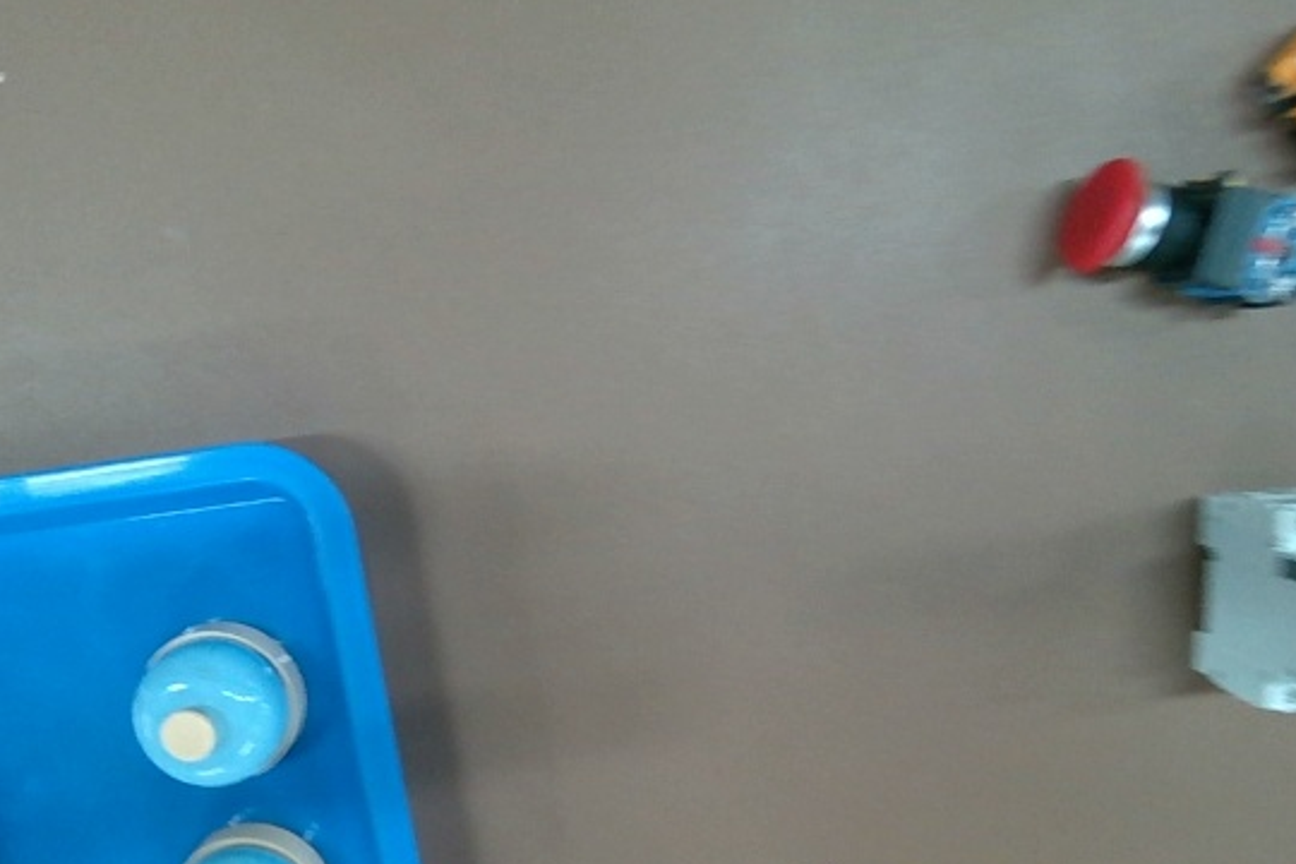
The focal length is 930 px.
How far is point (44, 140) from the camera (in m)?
0.339
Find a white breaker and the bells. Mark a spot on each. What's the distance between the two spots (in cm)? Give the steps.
White breaker: at (1275, 601), depth ≈ 32.4 cm
Bells: at (217, 706), depth ≈ 34.6 cm
Difference across the image ≈ 38.3 cm
Depth difference = 34.6 - 32.4 = 2.2 cm
Straight-line distance = sqrt(difference across the image^2 + depth difference^2) = sqrt(38.3^2 + 2.2^2) = 38.4 cm
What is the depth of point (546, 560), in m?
0.369
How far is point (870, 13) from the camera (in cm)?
32.4
